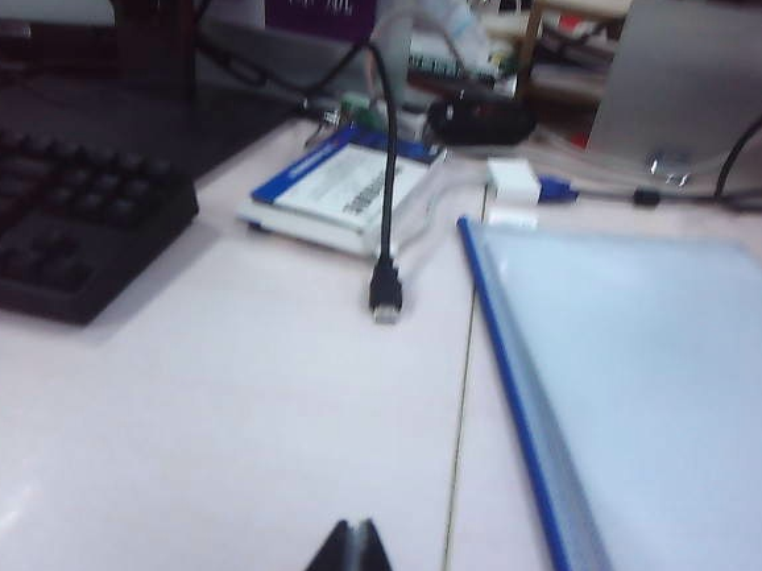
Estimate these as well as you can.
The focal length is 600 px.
Estimate the left/right move needed to align the gripper with the file bag seen at column 667, row 393. It's 151 millimetres right.
In the left-right direction, how far is the black keyboard seen at column 71, row 222 from the fingers? 190 millimetres left or so.
fingers to the booklet seen at column 343, row 189 how far It measures 372 millimetres.
Is the gap between the fingertips and the dangling plug seen at column 385, row 302 smaller than 100 millimetres? (yes/no) No
